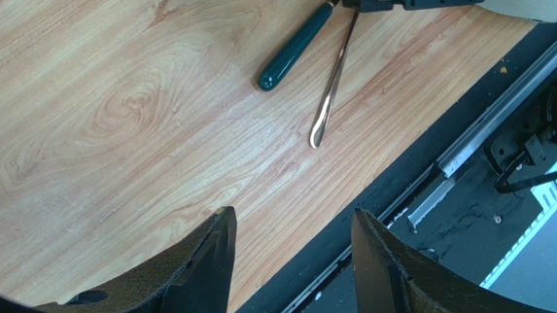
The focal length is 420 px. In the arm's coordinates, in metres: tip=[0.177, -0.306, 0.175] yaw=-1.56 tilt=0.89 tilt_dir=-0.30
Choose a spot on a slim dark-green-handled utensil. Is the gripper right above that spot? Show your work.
Slim dark-green-handled utensil: pixel (285, 58)
Spot straight below the gripper: (212, 182)
Offset right in the image: about 0.051 m
Offset up in the image: about 0.091 m
Image right, in the arm's axes = (cos(yaw), sin(yaw)) = (cos(-1.56), sin(-1.56)) = (0.011, -1.000)
Image up, in the arm's axes = (-sin(yaw), cos(yaw)) = (1.000, 0.011)
Move = offset right * image right + offset up * image up = 0.051 * (0.011, -1.000) + 0.091 * (1.000, 0.011) = (0.092, -0.050) m
Goal = tip + move = (0.177, -0.306) + (0.092, -0.050) = (0.269, -0.356) m
Length of the move = sqrt(0.092^2 + (-0.050)^2) = 0.105 m
Lined up (within 0.02 m)? 0.105 >= 0.02, so no
